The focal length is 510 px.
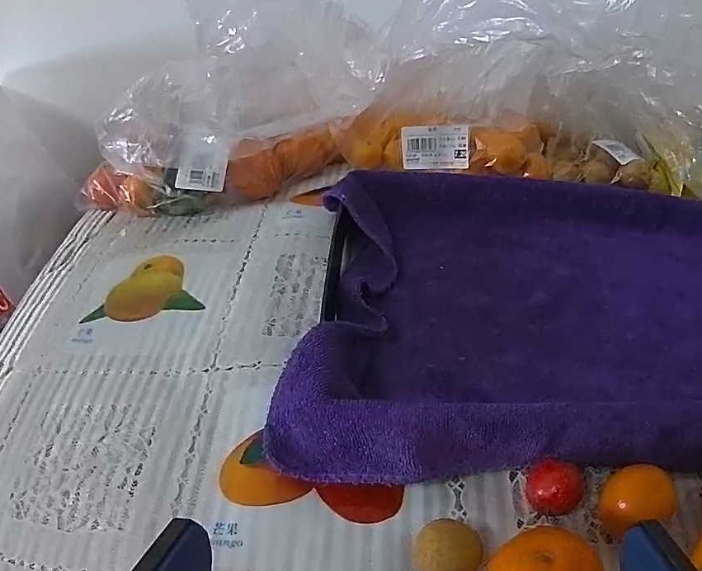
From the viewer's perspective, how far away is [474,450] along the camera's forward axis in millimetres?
187

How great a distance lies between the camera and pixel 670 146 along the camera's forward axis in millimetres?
332

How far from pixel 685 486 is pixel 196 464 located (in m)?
0.23

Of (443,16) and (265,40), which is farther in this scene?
(265,40)

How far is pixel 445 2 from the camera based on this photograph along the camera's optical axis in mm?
267

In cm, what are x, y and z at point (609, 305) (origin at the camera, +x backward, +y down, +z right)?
(-27.7, 0.8, 15.3)

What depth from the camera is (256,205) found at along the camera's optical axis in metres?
0.39

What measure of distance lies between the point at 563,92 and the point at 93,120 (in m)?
0.48

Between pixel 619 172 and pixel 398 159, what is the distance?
0.598 ft

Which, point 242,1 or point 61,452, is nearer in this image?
point 61,452

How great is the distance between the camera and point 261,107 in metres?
0.32

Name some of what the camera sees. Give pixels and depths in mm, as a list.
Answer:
- purple towel [591, 320]: 268 mm
- small tan fruit [448, 550]: 159 mm
- red fruit [553, 485]: 174 mm

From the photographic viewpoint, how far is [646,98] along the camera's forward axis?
1.032 feet

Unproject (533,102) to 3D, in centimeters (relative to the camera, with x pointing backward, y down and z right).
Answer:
(-36.2, -14.8, 13.5)

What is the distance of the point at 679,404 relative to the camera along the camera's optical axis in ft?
0.58

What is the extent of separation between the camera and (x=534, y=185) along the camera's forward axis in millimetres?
338

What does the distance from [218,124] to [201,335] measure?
15.2cm

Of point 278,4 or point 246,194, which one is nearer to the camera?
point 278,4
